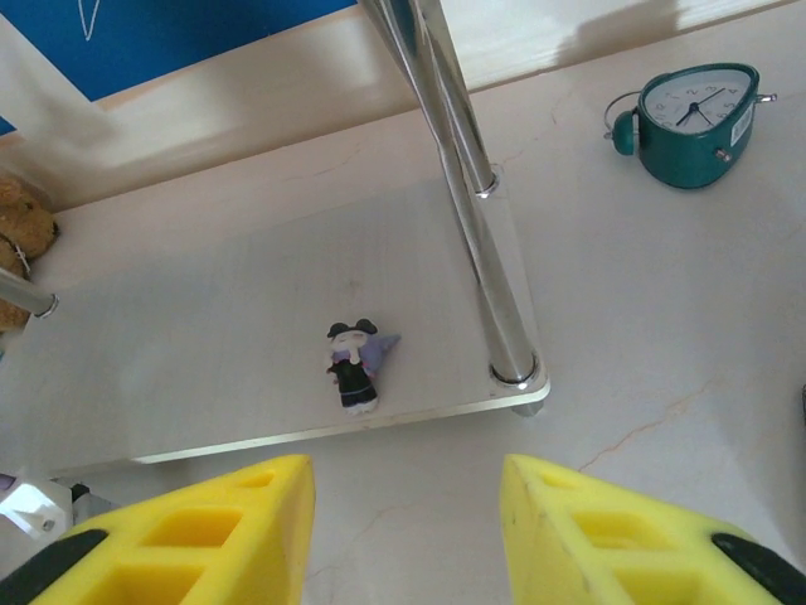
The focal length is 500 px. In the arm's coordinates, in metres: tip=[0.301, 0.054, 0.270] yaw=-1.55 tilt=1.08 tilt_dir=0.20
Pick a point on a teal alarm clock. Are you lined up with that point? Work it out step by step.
Teal alarm clock: pixel (695, 107)
Where the gripper would land if lowered vertically: (544, 579)
Error right in the image ≈ 0.165 m
Error up in the image ≈ 0.308 m
Image right, in the arm's axes = (cos(yaw), sin(yaw)) = (cos(-1.55), sin(-1.55)) = (0.021, -1.000)
Image up, in the arm's axes = (-sin(yaw), cos(yaw)) = (1.000, 0.021)
Move = error right × image right + error up × image up = 0.165 × (0.021, -1.000) + 0.308 × (1.000, 0.021) = (0.311, -0.159) m
Goal = tip + move = (0.301, 0.054) + (0.311, -0.159) = (0.612, -0.105) m
Distance to move = √(0.311² + (-0.159)²) = 0.349 m
Lined up (within 0.02 m)? 0.349 ≥ 0.02, so no
